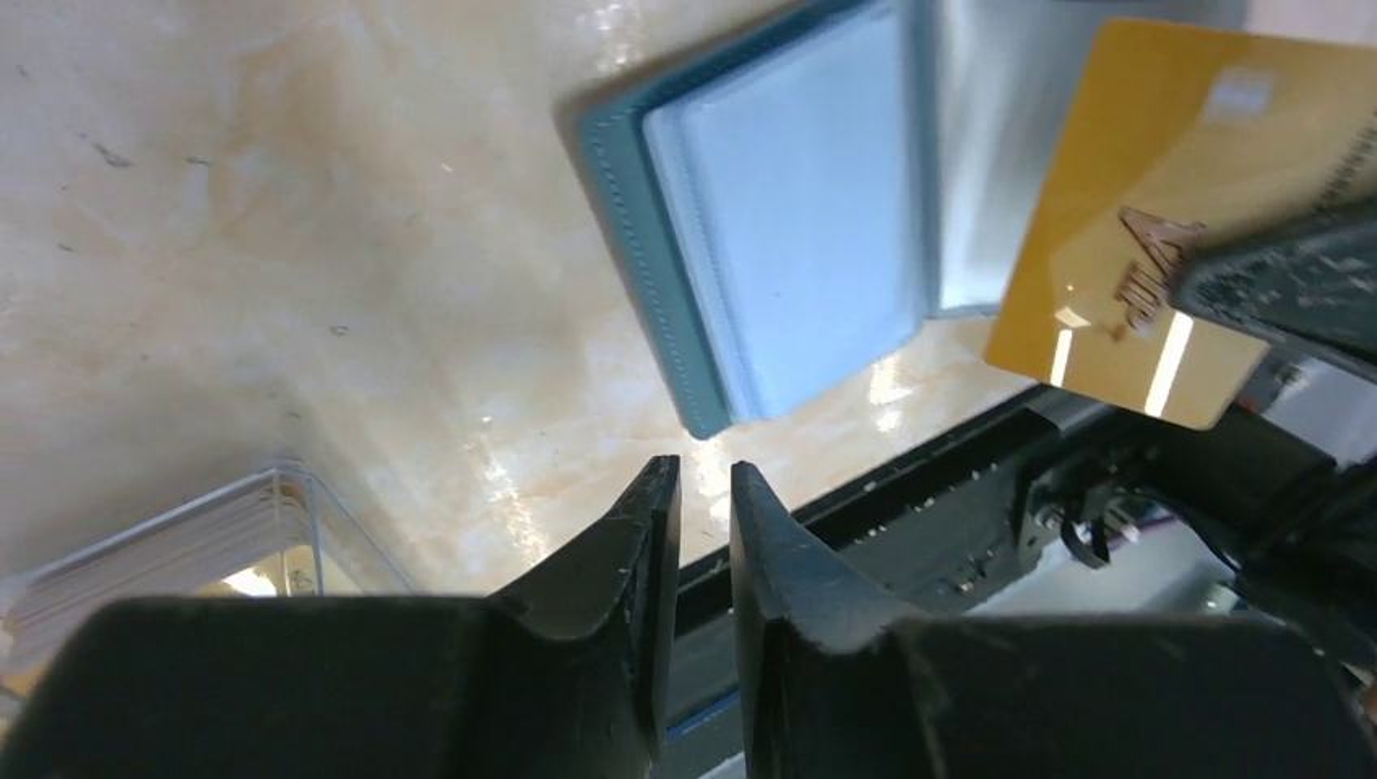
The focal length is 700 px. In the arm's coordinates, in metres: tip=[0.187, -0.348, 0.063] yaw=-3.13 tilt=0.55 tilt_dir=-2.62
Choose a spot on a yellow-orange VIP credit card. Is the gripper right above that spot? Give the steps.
Yellow-orange VIP credit card: pixel (1221, 122)
Going straight down, the gripper lands at: (612, 367)
Offset right in the image ≈ 0.097 m
Offset up in the image ≈ 0.069 m
Image right, in the arm's axes = (cos(yaw), sin(yaw)) = (cos(-3.13), sin(-3.13)) = (-1.000, -0.012)
Image up, in the arm's axes = (-sin(yaw), cos(yaw)) = (0.012, -1.000)
Move = offset right × image right + offset up × image up = 0.097 × (-1.000, -0.012) + 0.069 × (0.012, -1.000) = (-0.096, -0.070) m
Goal = tip + move = (0.187, -0.348) + (-0.096, -0.070) = (0.091, -0.418) m
Length of the move = √((-0.096)² + (-0.070)²) = 0.119 m
Lined up (within 0.02 m)? 0.119 ≥ 0.02, so no
